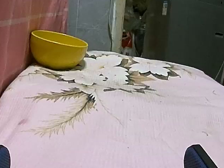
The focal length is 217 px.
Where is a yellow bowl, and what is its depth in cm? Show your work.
Pixel: (58, 53)
Edge pixels: (29, 44), (83, 58)
Size in the image = sqrt((83 - 29)^2 + (58 - 44)^2) = 56 px
True size: about 12.4 cm
Depth = focal length * true size / size in the image = 217 * 12.4 / 56 = 48.1 cm
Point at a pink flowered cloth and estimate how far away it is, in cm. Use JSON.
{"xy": [128, 130], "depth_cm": 26.3}
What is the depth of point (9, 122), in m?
0.27
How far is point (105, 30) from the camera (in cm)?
92.5
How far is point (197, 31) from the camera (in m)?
1.26
